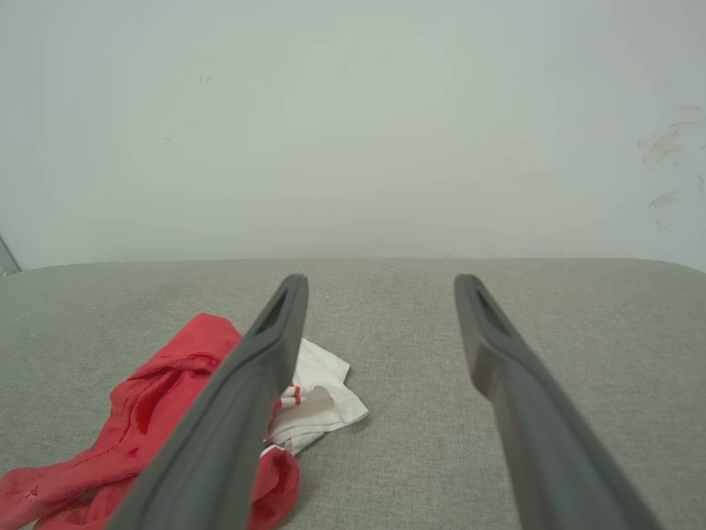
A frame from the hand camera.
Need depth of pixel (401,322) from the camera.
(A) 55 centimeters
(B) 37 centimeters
B
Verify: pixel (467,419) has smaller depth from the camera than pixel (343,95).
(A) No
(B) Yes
B
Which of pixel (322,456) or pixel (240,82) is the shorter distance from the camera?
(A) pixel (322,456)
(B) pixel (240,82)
A
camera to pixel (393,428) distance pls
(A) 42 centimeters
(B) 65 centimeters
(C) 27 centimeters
C
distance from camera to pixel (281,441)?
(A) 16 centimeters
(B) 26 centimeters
B
